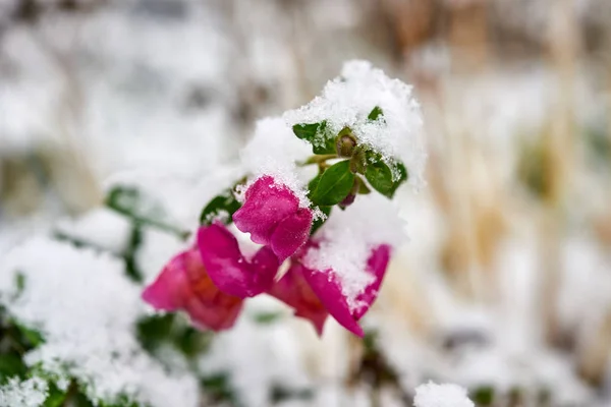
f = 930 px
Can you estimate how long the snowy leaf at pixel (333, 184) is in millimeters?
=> 12
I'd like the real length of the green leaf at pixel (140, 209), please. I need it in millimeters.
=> 28
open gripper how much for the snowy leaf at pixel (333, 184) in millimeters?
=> 7
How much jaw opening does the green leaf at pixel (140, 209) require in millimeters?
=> 9
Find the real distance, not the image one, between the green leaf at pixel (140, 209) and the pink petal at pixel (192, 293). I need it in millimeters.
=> 58
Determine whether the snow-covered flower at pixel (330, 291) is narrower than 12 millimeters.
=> Nope.
